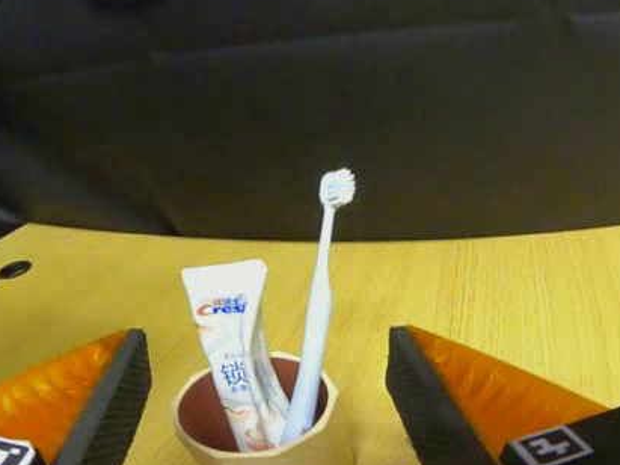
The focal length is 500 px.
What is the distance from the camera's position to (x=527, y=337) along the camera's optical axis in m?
0.310

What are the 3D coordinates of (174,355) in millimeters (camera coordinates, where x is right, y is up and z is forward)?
(-108, -121, 384)

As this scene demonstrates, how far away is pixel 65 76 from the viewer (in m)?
0.419

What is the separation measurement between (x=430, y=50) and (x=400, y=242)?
214mm

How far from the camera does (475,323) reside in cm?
34.0

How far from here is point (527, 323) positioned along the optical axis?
1.054 ft

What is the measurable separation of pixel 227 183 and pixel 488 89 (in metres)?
0.271

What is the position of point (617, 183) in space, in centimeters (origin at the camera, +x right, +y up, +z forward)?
(26.9, 3.0, 36.2)

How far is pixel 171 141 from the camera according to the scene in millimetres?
455

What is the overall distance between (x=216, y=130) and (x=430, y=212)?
21.4cm

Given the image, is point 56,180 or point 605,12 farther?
point 56,180

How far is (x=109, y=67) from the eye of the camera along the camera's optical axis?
0.399 meters

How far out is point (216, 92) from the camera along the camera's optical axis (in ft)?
1.296

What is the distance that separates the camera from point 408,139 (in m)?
0.384

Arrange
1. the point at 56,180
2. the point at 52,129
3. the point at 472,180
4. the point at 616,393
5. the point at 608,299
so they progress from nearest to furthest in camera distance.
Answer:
the point at 616,393, the point at 608,299, the point at 472,180, the point at 52,129, the point at 56,180

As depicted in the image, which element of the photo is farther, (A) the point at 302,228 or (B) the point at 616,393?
(A) the point at 302,228

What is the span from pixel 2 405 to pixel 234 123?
0.361 meters
